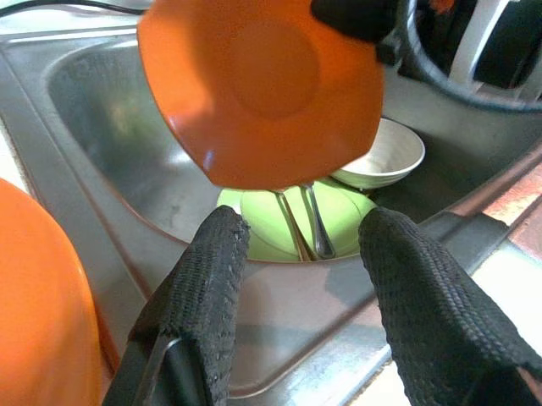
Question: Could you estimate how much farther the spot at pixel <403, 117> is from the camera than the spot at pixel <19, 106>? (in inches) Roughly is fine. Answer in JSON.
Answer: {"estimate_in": 11}

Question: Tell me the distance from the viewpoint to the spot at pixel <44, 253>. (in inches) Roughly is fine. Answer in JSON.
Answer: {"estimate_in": 5}

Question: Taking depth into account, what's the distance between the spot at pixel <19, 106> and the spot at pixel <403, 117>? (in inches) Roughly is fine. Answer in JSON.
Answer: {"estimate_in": 19}

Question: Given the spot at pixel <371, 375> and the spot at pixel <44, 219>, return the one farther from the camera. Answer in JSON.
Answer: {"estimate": "spot at pixel <44, 219>"}

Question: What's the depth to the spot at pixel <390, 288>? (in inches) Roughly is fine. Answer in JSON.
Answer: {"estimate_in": 3}

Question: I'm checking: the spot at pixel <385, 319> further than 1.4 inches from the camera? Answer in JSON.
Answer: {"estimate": true}

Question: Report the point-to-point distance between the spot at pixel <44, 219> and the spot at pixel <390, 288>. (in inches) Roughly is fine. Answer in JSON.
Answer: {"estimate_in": 6}

